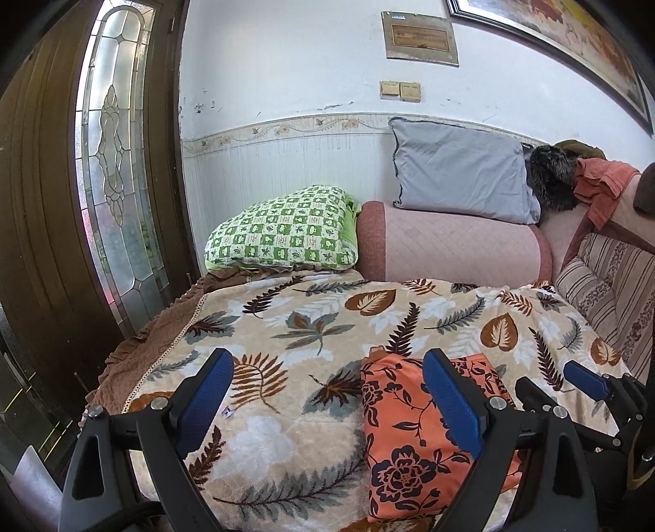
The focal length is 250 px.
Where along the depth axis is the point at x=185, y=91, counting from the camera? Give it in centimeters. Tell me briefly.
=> It's roughly 88.1 cm from the lens.
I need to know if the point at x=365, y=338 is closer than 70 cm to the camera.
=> yes
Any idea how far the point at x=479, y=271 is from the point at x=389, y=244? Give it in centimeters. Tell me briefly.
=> Just about 33.9 cm.
